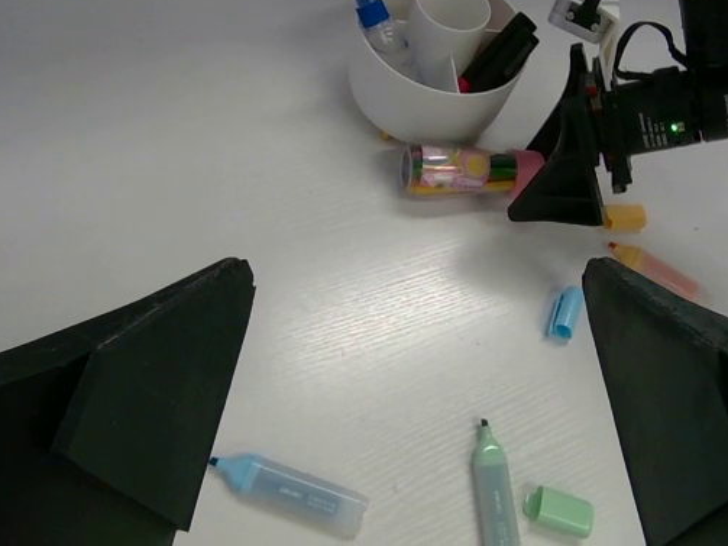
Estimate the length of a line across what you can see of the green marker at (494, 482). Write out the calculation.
Actual size ~ 2.5 cm
Edges: (474, 485), (510, 481)
Size in pixels = sqrt((510 - 474)**2 + (485 - 481)**2) = 36 px
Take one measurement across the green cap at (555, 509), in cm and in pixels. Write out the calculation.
Actual size ~ 4.6 cm
Edges: (526, 500), (592, 522)
Size in pixels = sqrt((592 - 526)**2 + (522 - 500)**2) = 70 px
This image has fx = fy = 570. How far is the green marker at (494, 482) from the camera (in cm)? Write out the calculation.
Distance from the camera = focal length * actual size / size in pixels = 570 * 2.5 / 36 = 39.6 cm
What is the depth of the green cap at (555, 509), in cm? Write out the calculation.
Distance from the camera = focal length * actual size / size in pixels = 570 * 4.6 / 70 = 37.5 cm
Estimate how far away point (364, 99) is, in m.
0.482
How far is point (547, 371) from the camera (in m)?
0.440
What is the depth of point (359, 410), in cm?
39.0
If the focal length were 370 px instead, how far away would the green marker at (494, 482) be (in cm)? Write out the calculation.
Distance from the camera = focal length * actual size / size in pixels = 370 * 2.5 / 36 = 25.7 cm
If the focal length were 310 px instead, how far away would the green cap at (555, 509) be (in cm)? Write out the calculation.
Distance from the camera = focal length * actual size / size in pixels = 310 * 4.6 / 70 = 20.4 cm
